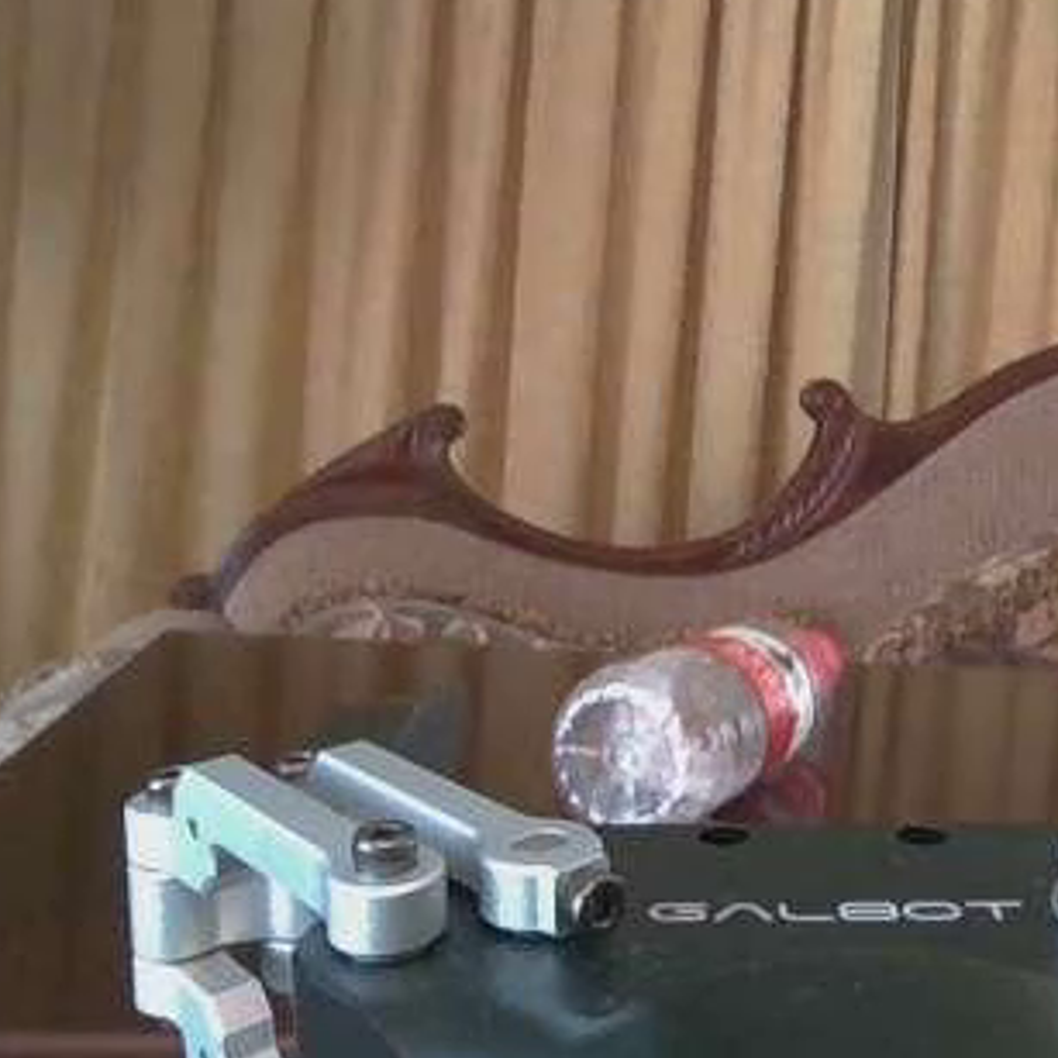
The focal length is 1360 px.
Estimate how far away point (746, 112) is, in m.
2.487
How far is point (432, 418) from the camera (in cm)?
191.2
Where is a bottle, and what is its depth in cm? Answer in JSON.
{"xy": [673, 728], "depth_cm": 46.7}
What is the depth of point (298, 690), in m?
0.628
